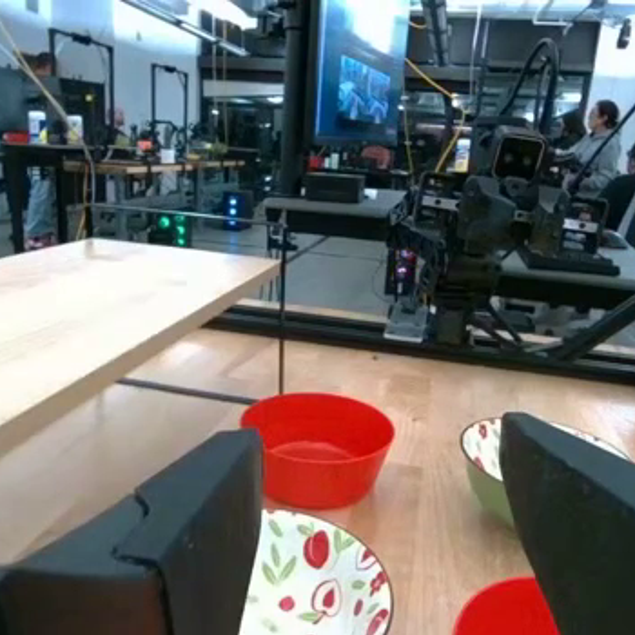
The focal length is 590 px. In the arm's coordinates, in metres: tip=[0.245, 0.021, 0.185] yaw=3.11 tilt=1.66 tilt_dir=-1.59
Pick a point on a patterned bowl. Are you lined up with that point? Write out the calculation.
Patterned bowl: pixel (320, 601)
Going straight down, the gripper lands: below the image
Error right in the image ~ 0.002 m
Error up in the image ~ 0.161 m
Image right, in the arm's axes = (cos(yaw), sin(yaw)) = (cos(3.11), sin(3.11)) = (-1.000, 0.032)
Image up, in the arm's axes = (-sin(yaw), cos(yaw)) = (-0.032, -1.000)
Move = error right * image right + error up * image up = 0.002 * (-1.000, 0.032) + 0.161 * (-0.032, -1.000) = (-0.007, -0.161) m
Goal = tip + move = (0.245, 0.021) + (-0.007, -0.161) = (0.238, -0.140) m
Distance to move = sqrt((-0.007)**2 + (-0.161)**2) = 0.161 m
Lined up (within 0.02 m)? 0.161 >= 0.02, so no
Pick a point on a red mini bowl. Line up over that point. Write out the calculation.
Red mini bowl: pixel (327, 434)
Going straight down, the gripper lands: below the image
Error right in the image ~ 0.005 m
Error up in the image ~ 0.353 m
Image right, in the arm's axes = (cos(yaw), sin(yaw)) = (cos(3.11), sin(3.11)) = (-1.000, 0.032)
Image up, in the arm's axes = (-sin(yaw), cos(yaw)) = (-0.032, -1.000)
Move = error right * image right + error up * image up = 0.005 * (-1.000, 0.032) + 0.353 * (-0.032, -1.000) = (-0.016, -0.353) m
Goal = tip + move = (0.245, 0.021) + (-0.016, -0.353) = (0.229, -0.332) m
Distance to move = sqrt((-0.016)**2 + (-0.353)**2) = 0.353 m
Already lined up (within 0.02 m)? 0.353 >= 0.02, so no
